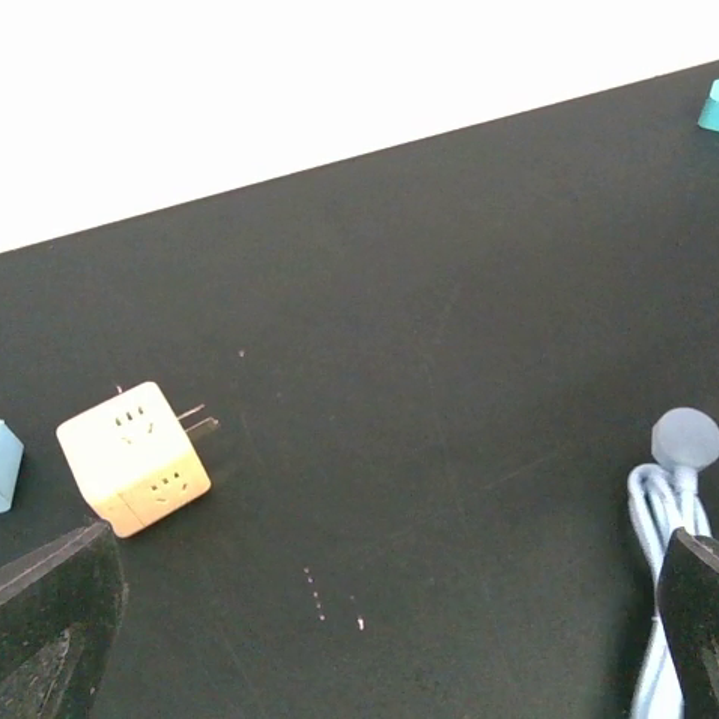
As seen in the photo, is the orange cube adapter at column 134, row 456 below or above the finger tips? above
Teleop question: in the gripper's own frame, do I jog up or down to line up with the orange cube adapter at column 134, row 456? down
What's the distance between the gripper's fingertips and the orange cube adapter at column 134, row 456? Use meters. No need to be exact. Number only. 0.25
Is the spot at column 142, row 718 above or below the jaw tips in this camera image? below
